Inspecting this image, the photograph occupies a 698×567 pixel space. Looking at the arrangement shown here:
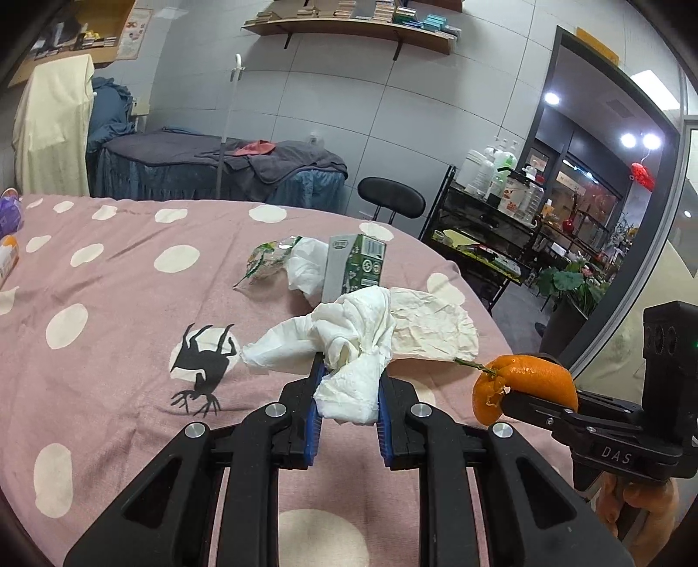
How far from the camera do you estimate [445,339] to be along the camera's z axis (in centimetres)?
27.2

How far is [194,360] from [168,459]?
0.169 meters

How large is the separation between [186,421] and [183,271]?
0.701 feet

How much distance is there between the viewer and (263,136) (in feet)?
4.584

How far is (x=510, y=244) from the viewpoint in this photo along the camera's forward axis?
0.769 m

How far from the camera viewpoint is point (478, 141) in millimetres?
1022

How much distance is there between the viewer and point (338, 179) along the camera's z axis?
1.091 m

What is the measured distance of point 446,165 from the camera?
1.135 m

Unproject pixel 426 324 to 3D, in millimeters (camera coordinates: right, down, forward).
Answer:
(85, 35, 290)

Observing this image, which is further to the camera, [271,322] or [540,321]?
[540,321]

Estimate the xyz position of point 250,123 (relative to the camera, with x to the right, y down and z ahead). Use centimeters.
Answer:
(-63.9, -108.3, 137.7)

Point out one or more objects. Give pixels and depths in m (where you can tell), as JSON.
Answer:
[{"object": "pink polka-dot sheet", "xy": [110, 305]}, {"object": "crumpled white tissue", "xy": [349, 349], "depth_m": 0.100}, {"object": "torn snack wrapper", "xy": [261, 261], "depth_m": 0.287}]

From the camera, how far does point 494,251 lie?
74.6 cm

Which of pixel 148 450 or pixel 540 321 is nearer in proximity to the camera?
pixel 148 450

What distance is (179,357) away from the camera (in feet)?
0.639

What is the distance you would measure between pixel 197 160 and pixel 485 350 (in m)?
1.022

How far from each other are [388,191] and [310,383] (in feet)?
3.775

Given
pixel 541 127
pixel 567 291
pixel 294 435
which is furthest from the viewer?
pixel 541 127
